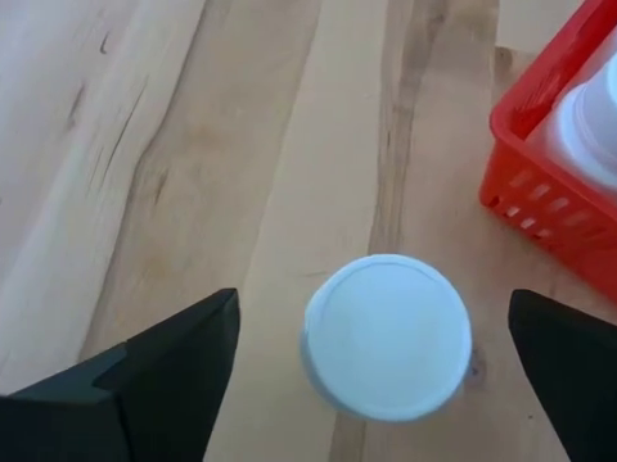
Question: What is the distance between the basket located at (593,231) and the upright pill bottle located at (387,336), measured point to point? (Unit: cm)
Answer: 8.5 centimetres

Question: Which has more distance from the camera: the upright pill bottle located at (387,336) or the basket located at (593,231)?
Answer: the basket

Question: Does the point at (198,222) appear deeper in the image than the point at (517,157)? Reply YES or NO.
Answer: YES

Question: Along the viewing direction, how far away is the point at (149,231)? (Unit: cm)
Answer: 17.0 centimetres

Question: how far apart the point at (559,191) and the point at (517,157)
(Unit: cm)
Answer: 1.7 centimetres

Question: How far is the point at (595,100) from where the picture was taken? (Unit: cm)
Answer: 10.9 centimetres

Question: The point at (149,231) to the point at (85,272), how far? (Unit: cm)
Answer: 2.8 centimetres

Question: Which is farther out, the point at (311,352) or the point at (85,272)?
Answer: the point at (85,272)

